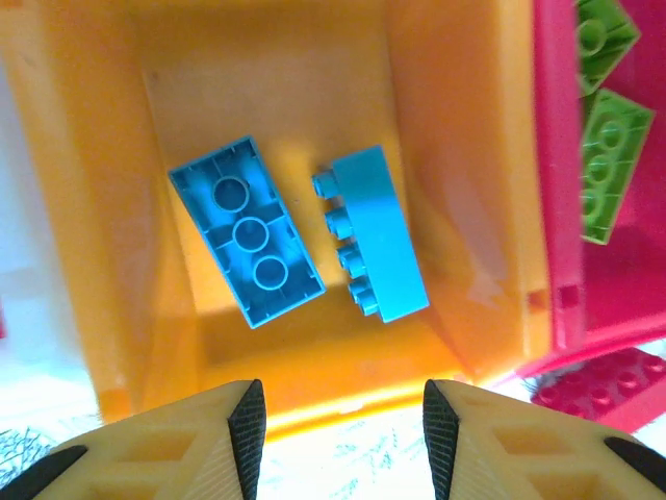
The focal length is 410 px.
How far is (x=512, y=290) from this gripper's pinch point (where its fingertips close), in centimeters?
5.9

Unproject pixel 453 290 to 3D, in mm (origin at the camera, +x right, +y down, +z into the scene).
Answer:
(44, 15, 152)

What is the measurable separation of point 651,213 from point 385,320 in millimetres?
153

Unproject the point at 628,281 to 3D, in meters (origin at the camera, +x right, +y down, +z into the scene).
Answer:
(0.144, 0.015, 0.198)

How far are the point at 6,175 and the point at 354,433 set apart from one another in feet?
0.570

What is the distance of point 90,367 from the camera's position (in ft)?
0.305

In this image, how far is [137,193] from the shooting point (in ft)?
0.394

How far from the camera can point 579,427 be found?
6.6 centimetres

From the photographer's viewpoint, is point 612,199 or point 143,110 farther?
point 612,199

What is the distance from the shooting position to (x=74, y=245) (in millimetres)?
88

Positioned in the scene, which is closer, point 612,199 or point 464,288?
point 464,288

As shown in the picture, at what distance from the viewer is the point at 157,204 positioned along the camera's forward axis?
138 mm

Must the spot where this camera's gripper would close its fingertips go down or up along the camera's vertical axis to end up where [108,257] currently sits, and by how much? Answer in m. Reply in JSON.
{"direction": "up", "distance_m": 0.033}

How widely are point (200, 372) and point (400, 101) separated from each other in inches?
5.29

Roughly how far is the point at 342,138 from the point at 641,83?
14.4 centimetres

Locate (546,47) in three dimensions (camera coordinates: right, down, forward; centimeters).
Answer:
(5.3, -5.1, 10.1)

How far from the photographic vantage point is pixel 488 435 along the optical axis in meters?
0.065

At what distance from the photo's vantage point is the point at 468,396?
79 millimetres

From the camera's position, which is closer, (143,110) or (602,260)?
(143,110)

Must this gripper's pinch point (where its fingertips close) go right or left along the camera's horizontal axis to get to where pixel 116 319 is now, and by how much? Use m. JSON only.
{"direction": "left", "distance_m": 0.053}

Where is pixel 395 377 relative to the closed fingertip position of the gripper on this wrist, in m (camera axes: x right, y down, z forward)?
(0.020, 0.013, 0.057)

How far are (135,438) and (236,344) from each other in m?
0.110

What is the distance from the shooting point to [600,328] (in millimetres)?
164

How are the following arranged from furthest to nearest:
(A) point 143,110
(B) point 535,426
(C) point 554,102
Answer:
(A) point 143,110
(C) point 554,102
(B) point 535,426

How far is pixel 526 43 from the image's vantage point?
101 millimetres

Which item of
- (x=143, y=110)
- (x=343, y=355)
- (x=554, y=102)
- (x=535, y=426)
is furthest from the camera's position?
(x=343, y=355)

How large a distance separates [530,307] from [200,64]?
0.144 metres
